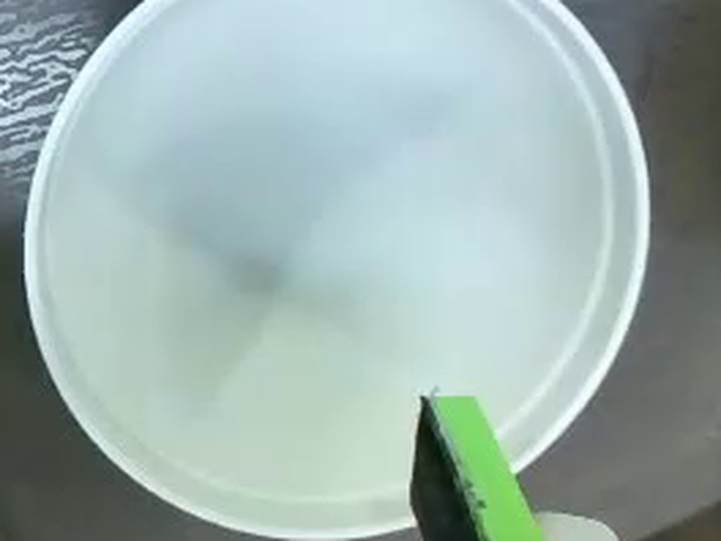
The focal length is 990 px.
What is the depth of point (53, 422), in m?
0.227
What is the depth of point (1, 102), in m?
0.209
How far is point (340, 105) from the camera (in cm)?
20.9
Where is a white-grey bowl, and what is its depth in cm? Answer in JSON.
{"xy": [340, 219], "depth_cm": 21.3}
